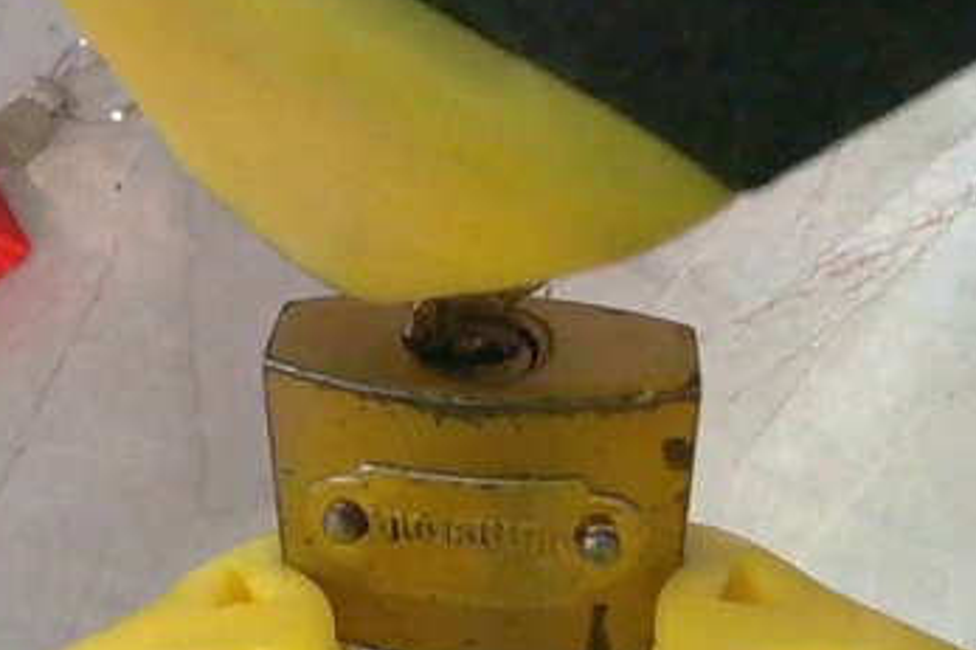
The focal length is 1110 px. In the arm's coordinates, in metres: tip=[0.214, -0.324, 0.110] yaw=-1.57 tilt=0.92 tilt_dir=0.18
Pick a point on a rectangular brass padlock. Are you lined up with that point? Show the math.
Rectangular brass padlock: at (482, 485)
Where the gripper would land if lowered vertically: (497, 610)
Gap right in the image ≈ 0.005 m
Gap up in the image ≈ 0.006 m
Image right, in the arm's axes = (cos(yaw), sin(yaw)) = (cos(-1.57), sin(-1.57)) = (0.001, -1.000)
Image up, in the arm's axes = (-sin(yaw), cos(yaw)) = (1.000, 0.001)
Move = gap right * image right + gap up * image up = 0.005 * (0.001, -1.000) + 0.006 * (1.000, 0.001) = (0.006, -0.005) m
New position = tip + move = (0.214, -0.324) + (0.006, -0.005) = (0.220, -0.329) m
Length of the move = sqrt(0.006^2 + (-0.005)^2) = 0.008 m
Lined up (within 0.02 m)? 0.008 < 0.02, so yes
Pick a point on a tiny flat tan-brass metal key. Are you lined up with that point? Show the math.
Tiny flat tan-brass metal key: at (471, 330)
Where the gripper would land if lowered vertically: (497, 610)
Gap right in the image ≈ 0.005 m (measured in the arm's xy plane; from this camera angle, the point appears left of the landing spot)
Gap up in the image ≈ 0.016 m
Image right, in the arm's axes = (cos(yaw), sin(yaw)) = (cos(-1.57), sin(-1.57)) = (0.001, -1.000)
Image up, in the arm's axes = (-sin(yaw), cos(yaw)) = (1.000, 0.001)
Move = gap right * image right + gap up * image up = 0.005 * (0.001, -1.000) + 0.016 * (1.000, 0.001) = (0.016, -0.005) m
New position = tip + move = (0.214, -0.324) + (0.016, -0.005) = (0.230, -0.329) m
Length of the move = sqrt(0.016^2 + (-0.005)^2) = 0.017 m
Lined up (within 0.02 m)? 0.017 < 0.02, so yes
